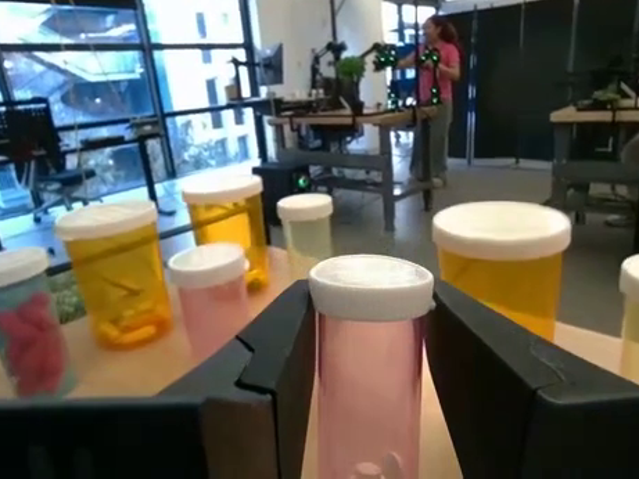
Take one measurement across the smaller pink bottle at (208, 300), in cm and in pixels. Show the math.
Actual span ≈ 2.3 cm
Endpoints: (180, 309), (245, 289)
Span in the image = sqrt((245 - 180)^2 + (309 - 289)^2) = 68 px
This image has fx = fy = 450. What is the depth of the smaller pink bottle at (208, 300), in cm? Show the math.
Depth = focal length * actual span / span in the image = 450 * 2.3 / 68 = 15.2 cm
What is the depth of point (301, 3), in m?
3.738
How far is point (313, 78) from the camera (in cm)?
350.5
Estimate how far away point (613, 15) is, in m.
3.352
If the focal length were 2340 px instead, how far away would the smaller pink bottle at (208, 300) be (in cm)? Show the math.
Depth = focal length * actual span / span in the image = 2340 * 2.3 / 68 = 79.1 cm
